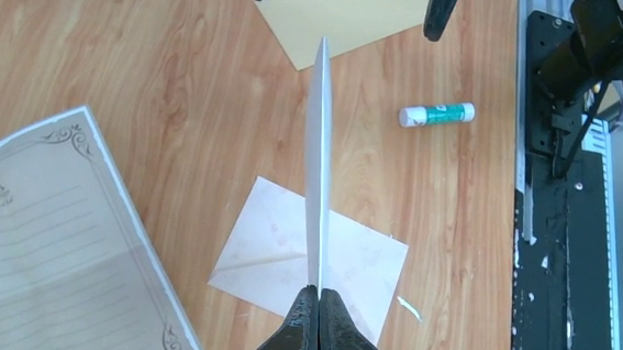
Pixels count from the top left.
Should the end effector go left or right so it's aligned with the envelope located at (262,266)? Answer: left
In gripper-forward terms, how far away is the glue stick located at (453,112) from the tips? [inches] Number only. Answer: 13.6
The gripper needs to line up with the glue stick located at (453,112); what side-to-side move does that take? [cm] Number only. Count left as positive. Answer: -13.7
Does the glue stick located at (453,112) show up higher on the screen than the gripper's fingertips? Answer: yes
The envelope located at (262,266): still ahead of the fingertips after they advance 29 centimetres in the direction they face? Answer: no
